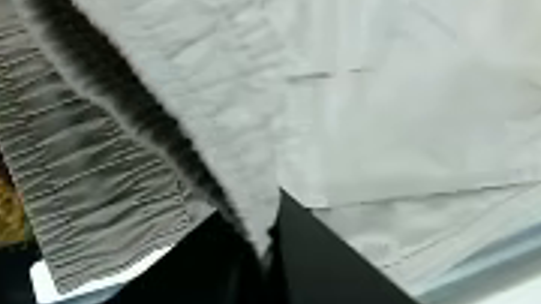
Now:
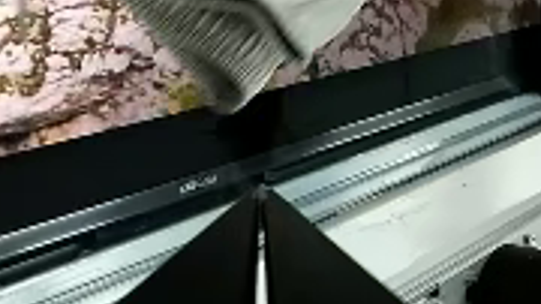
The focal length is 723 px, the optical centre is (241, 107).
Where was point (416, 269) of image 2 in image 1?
out of view
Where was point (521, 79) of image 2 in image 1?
out of view
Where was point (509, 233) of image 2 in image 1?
out of view
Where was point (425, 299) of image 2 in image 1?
out of view
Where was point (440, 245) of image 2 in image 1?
out of view
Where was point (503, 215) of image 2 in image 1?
out of view
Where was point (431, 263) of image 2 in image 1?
out of view
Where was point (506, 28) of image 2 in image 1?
out of view
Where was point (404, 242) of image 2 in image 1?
out of view
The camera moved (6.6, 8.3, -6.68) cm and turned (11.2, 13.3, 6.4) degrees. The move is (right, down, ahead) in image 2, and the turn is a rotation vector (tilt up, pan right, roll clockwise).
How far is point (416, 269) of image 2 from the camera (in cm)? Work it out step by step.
In image 1: out of view, so can't triangulate
Estimated depth: about 59.6 cm
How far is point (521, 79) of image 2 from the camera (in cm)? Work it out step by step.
In image 1: out of view, so can't triangulate
Estimated depth: about 68.7 cm
